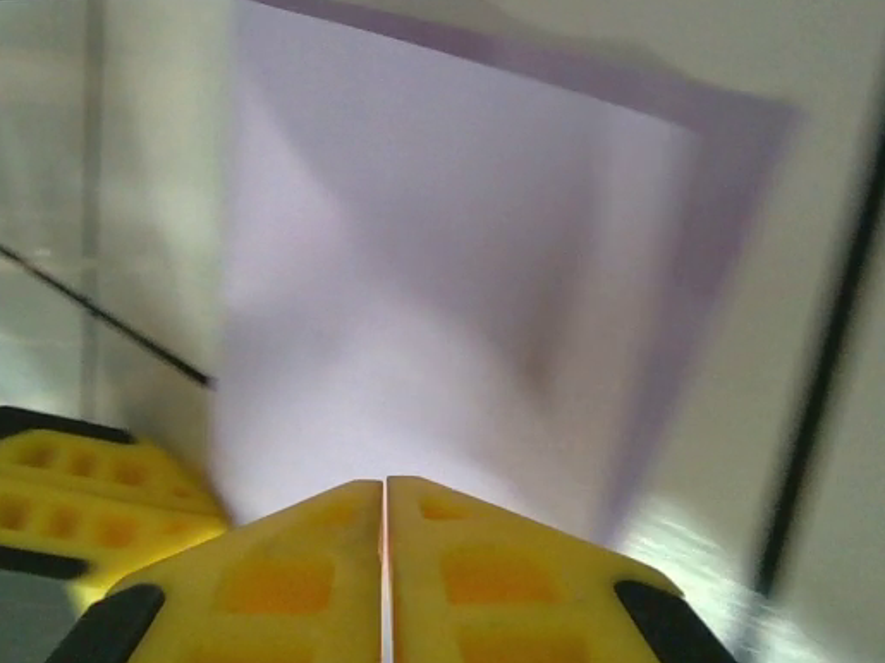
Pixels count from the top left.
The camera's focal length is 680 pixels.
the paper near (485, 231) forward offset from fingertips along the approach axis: 3.6 centimetres.
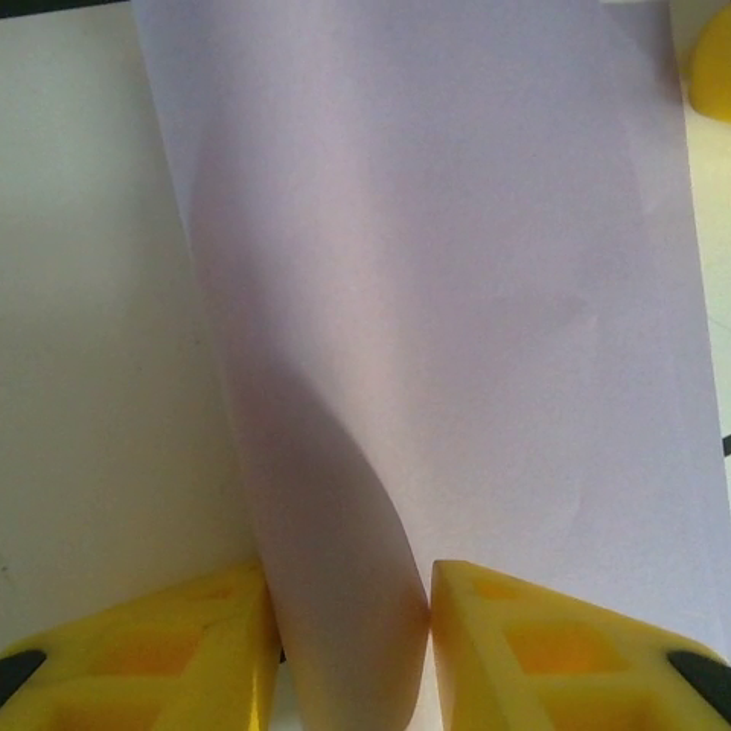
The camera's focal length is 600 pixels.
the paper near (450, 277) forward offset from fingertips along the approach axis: 2.6 centimetres.
